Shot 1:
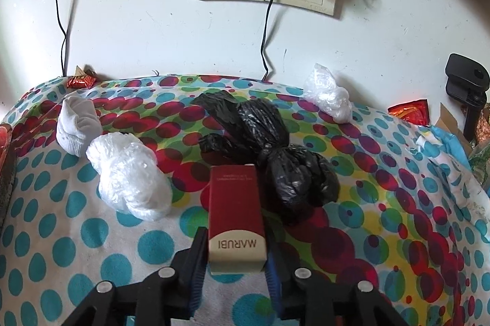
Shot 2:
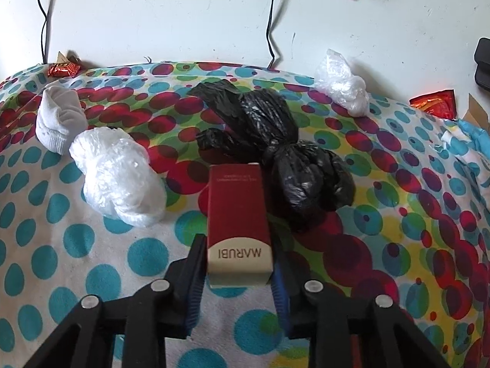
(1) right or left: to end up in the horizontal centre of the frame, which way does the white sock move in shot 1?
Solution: right
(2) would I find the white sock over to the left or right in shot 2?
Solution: left
